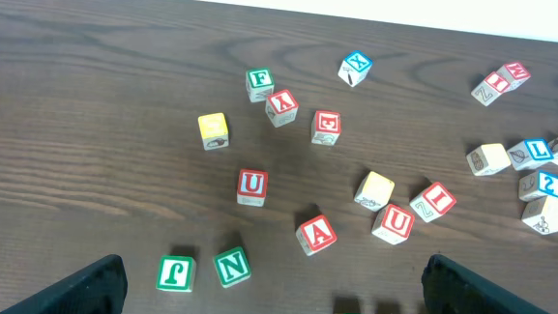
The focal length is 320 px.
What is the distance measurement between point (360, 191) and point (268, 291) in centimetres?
14.7

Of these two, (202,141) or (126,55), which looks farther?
(126,55)

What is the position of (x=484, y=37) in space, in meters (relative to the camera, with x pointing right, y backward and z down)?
(0.342, -0.531, -0.200)

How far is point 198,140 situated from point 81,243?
168 mm

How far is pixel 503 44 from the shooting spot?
20.80 inches

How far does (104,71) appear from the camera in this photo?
0.416m

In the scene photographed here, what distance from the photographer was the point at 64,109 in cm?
38.4

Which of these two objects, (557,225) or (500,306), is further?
(557,225)

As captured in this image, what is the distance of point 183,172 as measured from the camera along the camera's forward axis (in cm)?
36.5

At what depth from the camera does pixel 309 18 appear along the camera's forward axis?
50.2cm

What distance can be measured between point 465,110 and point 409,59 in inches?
4.41

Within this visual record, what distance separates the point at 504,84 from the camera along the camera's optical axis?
443 mm

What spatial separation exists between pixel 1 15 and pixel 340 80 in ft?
1.618

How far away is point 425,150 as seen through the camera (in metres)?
0.416

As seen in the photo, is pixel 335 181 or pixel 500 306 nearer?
pixel 500 306

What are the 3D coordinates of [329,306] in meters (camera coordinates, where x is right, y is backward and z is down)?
(0.051, -0.319, 0.154)

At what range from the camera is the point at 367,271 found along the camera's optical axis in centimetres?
33.9

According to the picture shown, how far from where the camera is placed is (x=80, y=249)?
12.41 inches

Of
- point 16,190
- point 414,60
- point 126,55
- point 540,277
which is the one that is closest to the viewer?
point 16,190

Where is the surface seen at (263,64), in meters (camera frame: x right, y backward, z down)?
(-0.022, -0.450, -0.132)

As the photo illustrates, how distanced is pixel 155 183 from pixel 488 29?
1.884 feet

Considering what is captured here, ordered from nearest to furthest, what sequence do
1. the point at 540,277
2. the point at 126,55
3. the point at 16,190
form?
the point at 16,190 → the point at 540,277 → the point at 126,55

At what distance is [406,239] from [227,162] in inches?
8.88
